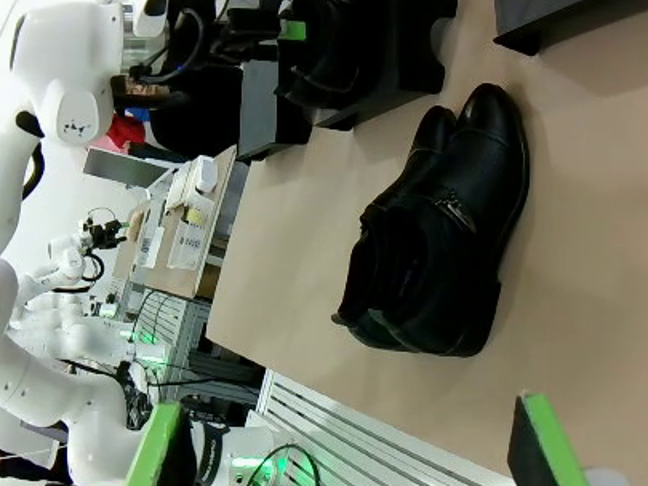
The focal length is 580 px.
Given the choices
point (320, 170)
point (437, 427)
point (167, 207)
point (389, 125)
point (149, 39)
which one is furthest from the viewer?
point (167, 207)

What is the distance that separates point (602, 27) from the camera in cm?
46.3

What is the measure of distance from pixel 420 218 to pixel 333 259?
0.329 meters

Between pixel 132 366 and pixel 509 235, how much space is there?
1.967 metres

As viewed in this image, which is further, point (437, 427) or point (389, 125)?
point (389, 125)

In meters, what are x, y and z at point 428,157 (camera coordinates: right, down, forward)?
(0.104, -0.086, 0.570)

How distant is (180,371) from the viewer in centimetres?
212.5

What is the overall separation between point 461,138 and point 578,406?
0.269m

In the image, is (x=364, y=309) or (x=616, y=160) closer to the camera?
(x=616, y=160)

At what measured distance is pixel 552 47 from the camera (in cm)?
51.9

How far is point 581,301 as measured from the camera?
415mm

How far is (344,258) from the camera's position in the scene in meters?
0.783

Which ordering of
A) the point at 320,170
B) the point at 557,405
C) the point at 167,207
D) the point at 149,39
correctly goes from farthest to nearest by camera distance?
the point at 167,207
the point at 320,170
the point at 149,39
the point at 557,405

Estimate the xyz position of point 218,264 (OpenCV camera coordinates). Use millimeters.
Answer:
(-397, 80, 2152)

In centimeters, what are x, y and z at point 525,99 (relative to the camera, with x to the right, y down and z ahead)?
(19.9, -14.3, 53.9)

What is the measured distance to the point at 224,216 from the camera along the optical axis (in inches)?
83.75

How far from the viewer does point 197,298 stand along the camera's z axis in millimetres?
2143

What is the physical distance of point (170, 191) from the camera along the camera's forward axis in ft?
9.301

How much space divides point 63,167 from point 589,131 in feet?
16.932

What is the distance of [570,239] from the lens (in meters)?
0.444

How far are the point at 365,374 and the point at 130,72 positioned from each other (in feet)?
1.439

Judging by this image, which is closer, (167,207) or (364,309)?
(364,309)

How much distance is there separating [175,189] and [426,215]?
7.628ft
